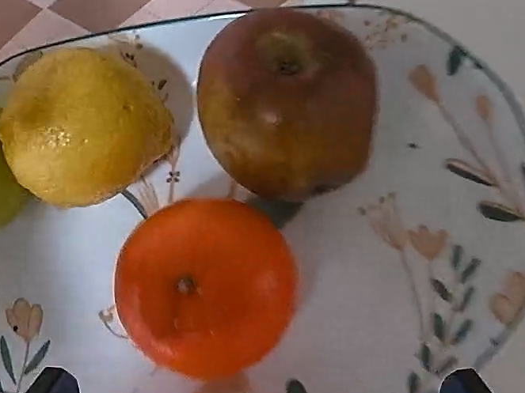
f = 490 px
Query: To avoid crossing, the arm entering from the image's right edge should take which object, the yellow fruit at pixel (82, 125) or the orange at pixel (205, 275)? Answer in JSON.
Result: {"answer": "the orange"}
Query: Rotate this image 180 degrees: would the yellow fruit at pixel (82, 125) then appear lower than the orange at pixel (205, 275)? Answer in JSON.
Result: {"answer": "yes"}
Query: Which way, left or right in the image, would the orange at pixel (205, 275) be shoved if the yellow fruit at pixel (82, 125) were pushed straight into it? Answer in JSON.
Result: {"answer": "right"}
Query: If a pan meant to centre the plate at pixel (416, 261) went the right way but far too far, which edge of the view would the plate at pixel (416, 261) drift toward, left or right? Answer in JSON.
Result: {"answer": "left"}
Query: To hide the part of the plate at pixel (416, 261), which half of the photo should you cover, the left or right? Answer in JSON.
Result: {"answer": "right"}
